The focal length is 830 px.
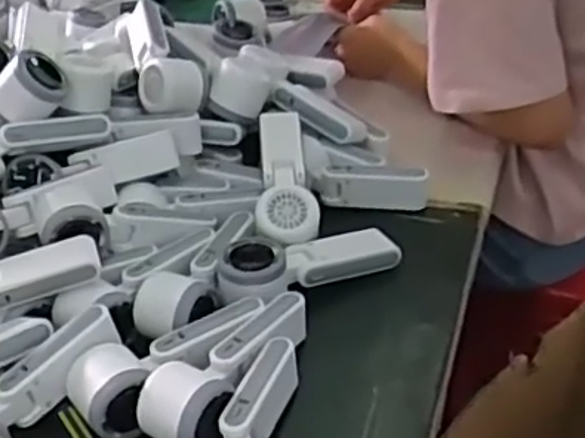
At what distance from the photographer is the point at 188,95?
824mm

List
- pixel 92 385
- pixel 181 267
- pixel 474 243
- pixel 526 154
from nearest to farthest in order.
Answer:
pixel 92 385 < pixel 181 267 < pixel 474 243 < pixel 526 154

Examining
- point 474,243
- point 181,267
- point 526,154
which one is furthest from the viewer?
point 526,154

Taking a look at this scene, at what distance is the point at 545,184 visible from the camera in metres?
0.958

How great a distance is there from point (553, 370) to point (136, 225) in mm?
558

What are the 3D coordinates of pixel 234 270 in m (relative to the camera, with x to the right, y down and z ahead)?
(-0.049, 0.043, 0.690)

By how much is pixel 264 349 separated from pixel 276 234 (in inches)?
5.82

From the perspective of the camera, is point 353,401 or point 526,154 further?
point 526,154

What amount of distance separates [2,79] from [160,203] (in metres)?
0.187

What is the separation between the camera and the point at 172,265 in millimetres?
703

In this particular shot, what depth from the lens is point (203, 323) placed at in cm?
63.7

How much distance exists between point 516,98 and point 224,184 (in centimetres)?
29.7

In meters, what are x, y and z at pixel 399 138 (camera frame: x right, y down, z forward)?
(0.125, -0.095, 1.003)

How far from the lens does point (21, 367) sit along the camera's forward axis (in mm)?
584

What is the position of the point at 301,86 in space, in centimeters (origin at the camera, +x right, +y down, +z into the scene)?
(0.9, -14.4, 91.3)

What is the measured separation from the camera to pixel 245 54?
35.60 inches

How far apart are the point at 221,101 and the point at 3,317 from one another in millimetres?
324

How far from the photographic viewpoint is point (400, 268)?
0.753 meters

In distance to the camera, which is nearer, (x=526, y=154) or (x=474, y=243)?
(x=474, y=243)

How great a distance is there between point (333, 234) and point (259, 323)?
0.507 feet

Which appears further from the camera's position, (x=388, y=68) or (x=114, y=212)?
(x=388, y=68)

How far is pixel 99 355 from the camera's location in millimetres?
606

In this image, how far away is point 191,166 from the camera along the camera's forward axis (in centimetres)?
83.9
